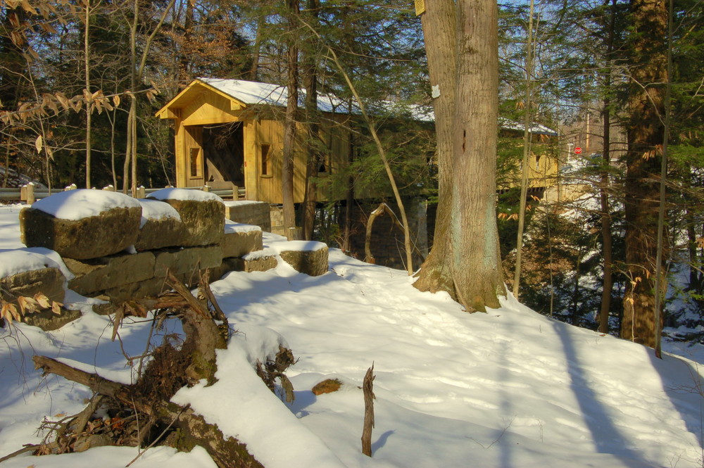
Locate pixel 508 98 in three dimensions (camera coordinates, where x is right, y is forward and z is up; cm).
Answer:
(400, 1383, 347)

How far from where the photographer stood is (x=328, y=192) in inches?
730

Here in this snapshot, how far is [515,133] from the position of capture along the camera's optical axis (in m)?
16.2

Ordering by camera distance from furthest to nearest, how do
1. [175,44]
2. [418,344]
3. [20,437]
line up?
[175,44] > [418,344] > [20,437]

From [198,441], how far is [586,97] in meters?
11.8

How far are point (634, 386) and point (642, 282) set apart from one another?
18.5ft

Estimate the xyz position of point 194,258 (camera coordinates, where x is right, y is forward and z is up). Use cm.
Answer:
(-199, 684, -31)

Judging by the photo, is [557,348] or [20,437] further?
[557,348]

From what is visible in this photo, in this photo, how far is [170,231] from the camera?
623 centimetres

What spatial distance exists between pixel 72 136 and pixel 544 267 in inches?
618

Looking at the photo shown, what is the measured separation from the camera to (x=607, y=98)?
460 inches

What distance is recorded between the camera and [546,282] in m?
16.2

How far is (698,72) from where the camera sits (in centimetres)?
1066

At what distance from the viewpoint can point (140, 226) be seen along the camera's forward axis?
18.7 feet

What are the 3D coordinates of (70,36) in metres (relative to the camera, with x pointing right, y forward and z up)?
(-8.86, 17.02, 6.22)

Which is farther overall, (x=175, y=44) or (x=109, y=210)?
(x=175, y=44)

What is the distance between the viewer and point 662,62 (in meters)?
10.4

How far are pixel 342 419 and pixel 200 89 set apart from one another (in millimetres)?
15796

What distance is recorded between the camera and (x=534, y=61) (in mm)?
11602

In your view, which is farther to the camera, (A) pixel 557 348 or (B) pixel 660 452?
(A) pixel 557 348

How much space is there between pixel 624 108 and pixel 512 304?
21.3ft

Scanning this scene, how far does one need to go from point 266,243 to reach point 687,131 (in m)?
8.34

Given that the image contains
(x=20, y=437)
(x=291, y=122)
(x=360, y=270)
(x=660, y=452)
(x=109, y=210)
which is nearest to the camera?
(x=20, y=437)
